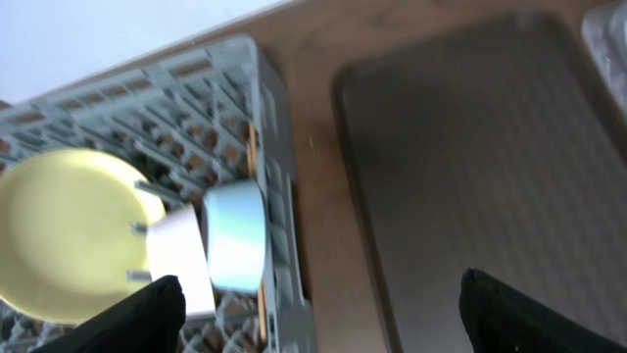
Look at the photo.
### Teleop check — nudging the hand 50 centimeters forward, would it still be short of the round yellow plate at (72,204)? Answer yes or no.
no

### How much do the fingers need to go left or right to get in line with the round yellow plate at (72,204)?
Probably 27.5 centimeters left.

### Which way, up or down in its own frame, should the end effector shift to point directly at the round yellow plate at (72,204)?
Move the gripper down.

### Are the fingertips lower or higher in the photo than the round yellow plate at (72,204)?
The fingertips are lower in the photo.

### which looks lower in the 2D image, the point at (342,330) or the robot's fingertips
In the 2D image, the point at (342,330) appears lower than the robot's fingertips.

